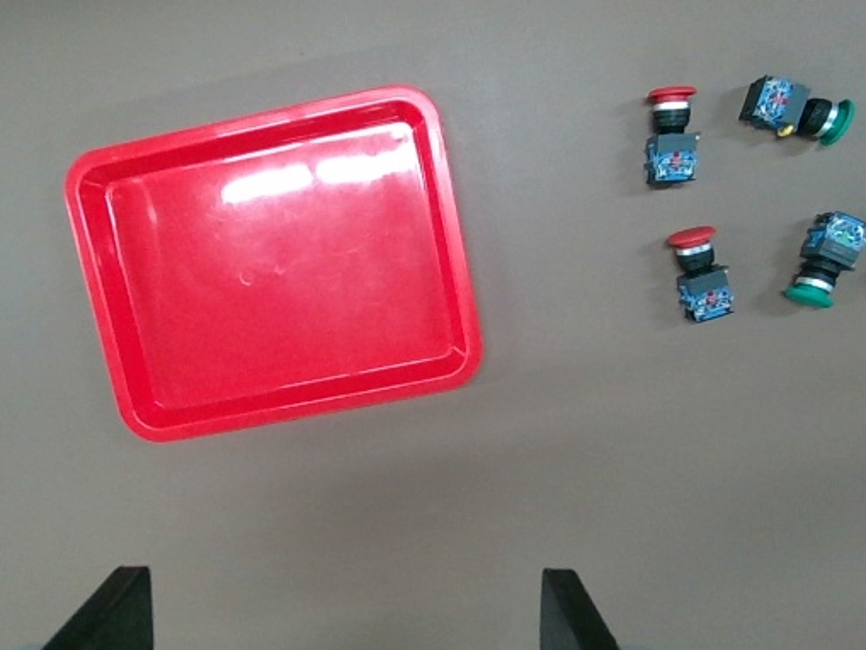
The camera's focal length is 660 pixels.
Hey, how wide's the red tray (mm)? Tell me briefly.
About 330 mm, judging by the image.
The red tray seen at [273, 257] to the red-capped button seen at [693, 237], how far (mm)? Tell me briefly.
Around 369 mm.
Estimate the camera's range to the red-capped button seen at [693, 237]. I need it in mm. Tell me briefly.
Roughly 565 mm from the viewpoint.
